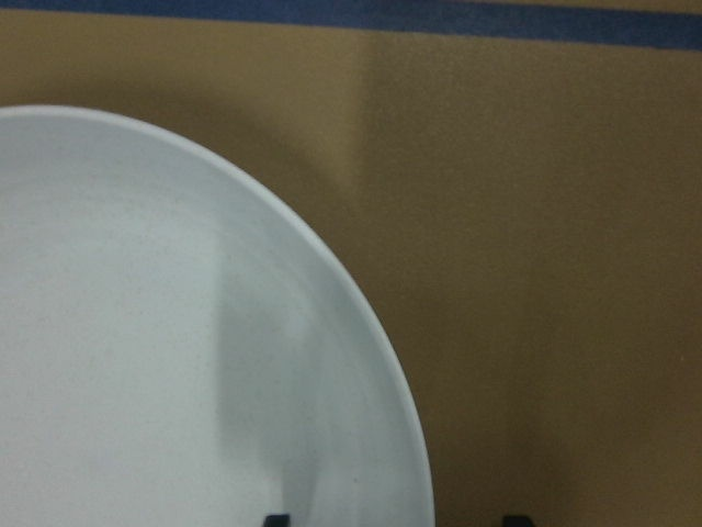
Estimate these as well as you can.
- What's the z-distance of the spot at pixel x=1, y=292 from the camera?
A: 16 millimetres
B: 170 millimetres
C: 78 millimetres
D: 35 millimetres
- B
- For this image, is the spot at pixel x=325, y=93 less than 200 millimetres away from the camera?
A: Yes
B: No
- A
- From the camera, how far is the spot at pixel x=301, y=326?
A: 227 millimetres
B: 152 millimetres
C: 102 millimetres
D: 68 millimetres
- B
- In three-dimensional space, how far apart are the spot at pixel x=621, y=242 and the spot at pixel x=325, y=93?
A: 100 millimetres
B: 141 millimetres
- A
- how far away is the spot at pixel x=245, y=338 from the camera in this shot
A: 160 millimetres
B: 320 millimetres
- A
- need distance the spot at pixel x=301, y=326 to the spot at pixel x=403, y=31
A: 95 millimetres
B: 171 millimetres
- A
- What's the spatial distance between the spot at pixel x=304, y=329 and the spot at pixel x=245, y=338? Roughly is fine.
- 21 millimetres
